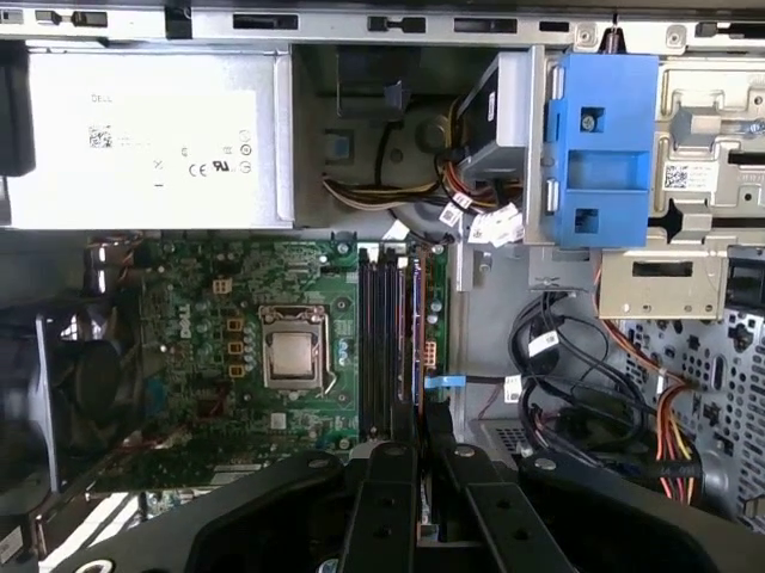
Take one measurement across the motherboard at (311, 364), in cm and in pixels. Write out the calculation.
Real size ≈ 22.2 cm
Endpoints: (163, 364), (445, 364)
Apparent size = 445 - 163 = 282 px
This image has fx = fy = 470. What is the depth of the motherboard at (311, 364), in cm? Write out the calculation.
Distance from the camera = focal length * real size / apparent size = 470 * 22.2 / 282 = 37.0 cm
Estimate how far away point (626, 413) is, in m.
0.381
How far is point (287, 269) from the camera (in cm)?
36.2
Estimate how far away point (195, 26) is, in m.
0.195
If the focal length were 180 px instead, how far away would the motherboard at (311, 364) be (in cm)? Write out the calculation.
Distance from the camera = focal length * real size / apparent size = 180 * 22.2 / 282 = 14.2 cm
